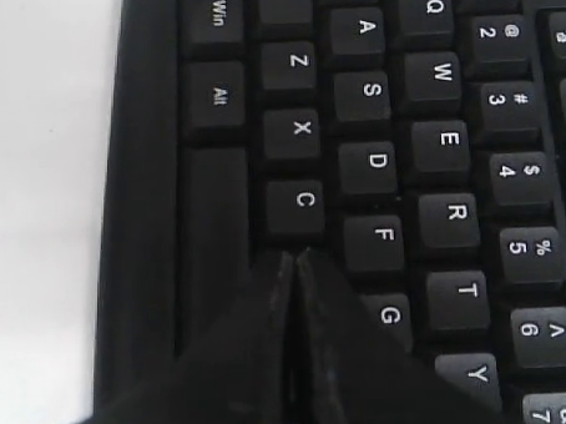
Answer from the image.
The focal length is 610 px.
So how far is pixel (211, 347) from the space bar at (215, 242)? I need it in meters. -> about 0.073 m
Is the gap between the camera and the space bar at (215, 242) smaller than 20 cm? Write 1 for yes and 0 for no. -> 1
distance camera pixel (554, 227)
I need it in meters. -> about 0.154 m
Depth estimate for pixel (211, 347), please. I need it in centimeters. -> about 8.1 cm
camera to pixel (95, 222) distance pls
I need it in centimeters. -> about 16.7 cm
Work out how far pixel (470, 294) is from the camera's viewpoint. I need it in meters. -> about 0.149 m
